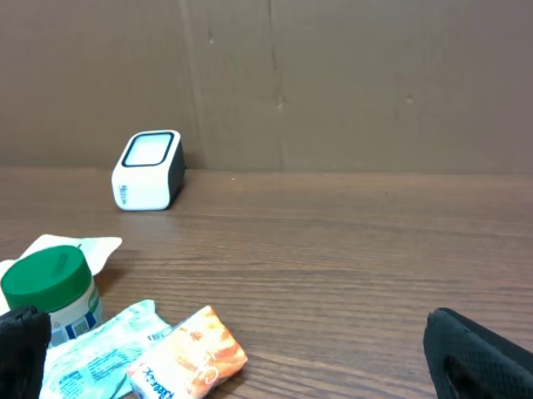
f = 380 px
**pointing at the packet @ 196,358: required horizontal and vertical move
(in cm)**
left by 3.5 centimeters / down by 15.6 centimeters

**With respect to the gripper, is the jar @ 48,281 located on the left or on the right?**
left

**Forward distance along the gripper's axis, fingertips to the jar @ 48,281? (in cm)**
16.7 centimeters

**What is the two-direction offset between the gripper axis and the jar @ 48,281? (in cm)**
left by 15.5 centimeters / down by 12.1 centimeters

